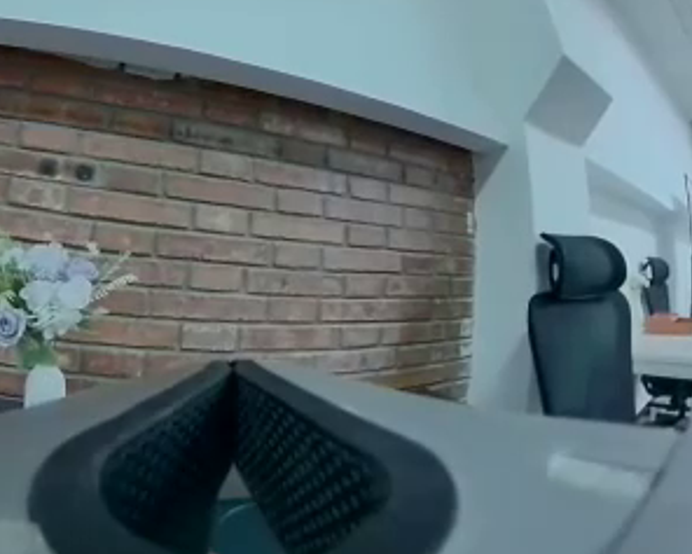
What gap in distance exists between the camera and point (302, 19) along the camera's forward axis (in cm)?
59.9

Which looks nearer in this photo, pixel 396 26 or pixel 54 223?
pixel 54 223

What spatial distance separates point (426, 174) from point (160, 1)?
796mm

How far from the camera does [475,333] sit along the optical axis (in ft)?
3.661

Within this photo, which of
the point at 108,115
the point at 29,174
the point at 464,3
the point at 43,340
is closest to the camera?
the point at 43,340

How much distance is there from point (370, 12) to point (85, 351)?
959 mm

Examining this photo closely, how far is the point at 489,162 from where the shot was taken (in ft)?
3.502

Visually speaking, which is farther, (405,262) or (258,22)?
(405,262)

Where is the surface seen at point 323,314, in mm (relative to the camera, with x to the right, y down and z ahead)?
(-48, 83, 815)

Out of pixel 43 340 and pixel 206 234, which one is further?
pixel 206 234

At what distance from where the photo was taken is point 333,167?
0.807 meters

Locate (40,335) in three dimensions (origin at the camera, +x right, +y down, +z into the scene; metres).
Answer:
(-0.346, 0.094, 0.323)

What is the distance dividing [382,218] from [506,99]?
0.553 meters

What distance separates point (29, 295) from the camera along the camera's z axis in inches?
12.65

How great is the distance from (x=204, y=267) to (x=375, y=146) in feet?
1.721

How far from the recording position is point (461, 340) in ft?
3.596

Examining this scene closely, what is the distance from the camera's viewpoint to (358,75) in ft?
2.246

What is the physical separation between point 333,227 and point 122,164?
0.479 metres

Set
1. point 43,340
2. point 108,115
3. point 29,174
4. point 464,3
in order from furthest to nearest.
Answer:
point 464,3 > point 108,115 > point 29,174 > point 43,340

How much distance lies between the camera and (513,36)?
0.937 metres

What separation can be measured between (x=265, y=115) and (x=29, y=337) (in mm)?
622

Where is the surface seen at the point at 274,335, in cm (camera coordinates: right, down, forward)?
(-14.3, 12.5, 74.9)

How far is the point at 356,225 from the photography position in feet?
2.795
